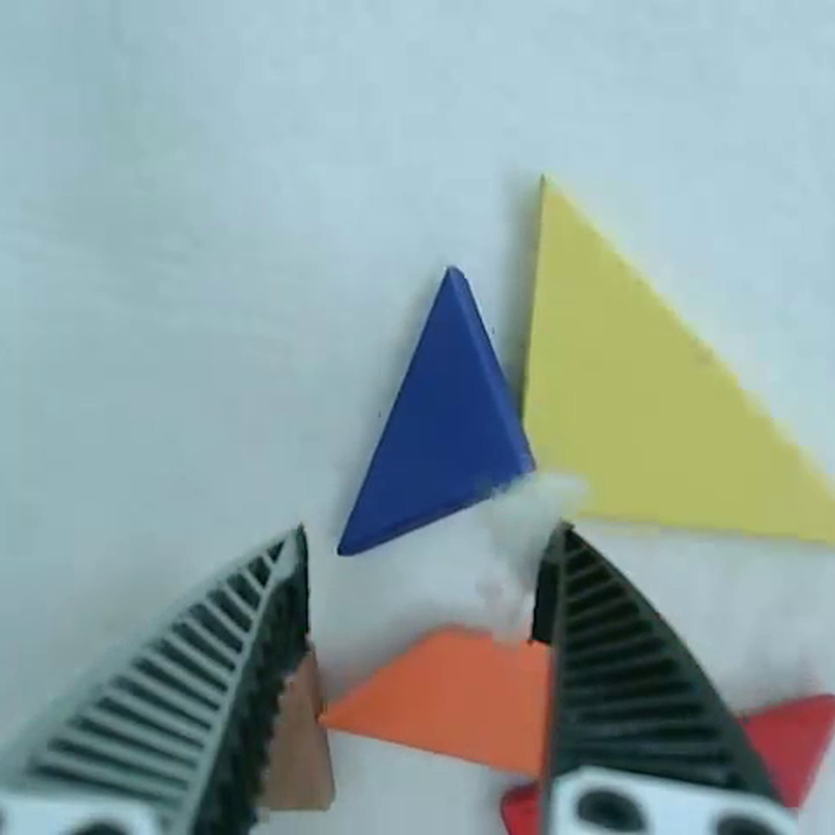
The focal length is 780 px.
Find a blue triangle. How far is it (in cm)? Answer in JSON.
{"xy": [439, 427], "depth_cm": 17.1}
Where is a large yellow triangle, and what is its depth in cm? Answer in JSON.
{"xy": [649, 409], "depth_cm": 16.0}
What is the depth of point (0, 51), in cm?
21.1
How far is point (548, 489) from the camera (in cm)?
16.7
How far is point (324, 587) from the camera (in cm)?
18.3
